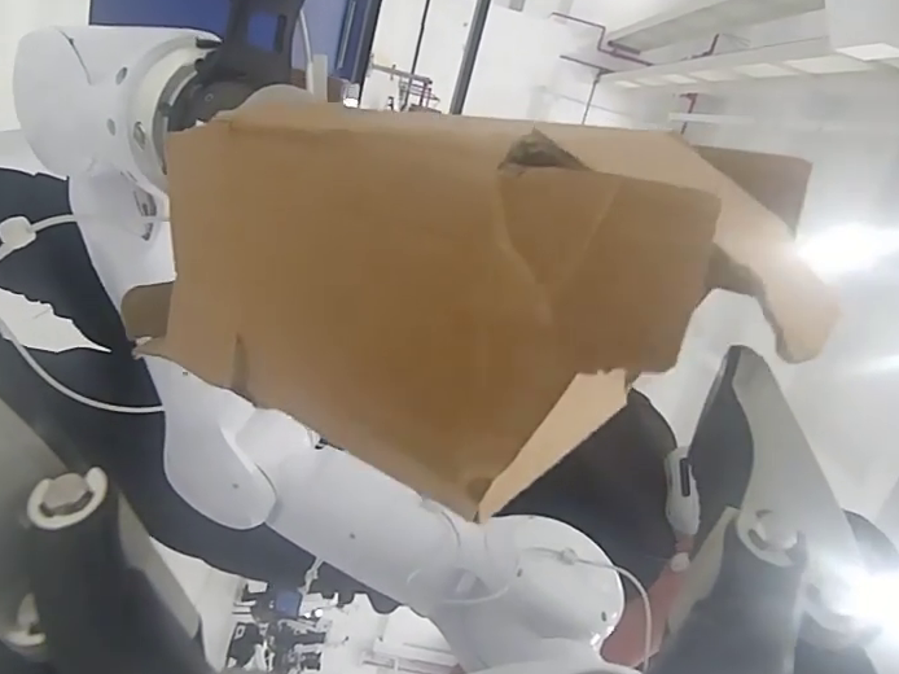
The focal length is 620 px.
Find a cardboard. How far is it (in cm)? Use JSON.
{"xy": [448, 294], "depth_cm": 11.7}
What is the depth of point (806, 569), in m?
0.079
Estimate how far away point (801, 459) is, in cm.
9.7
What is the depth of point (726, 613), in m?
0.070
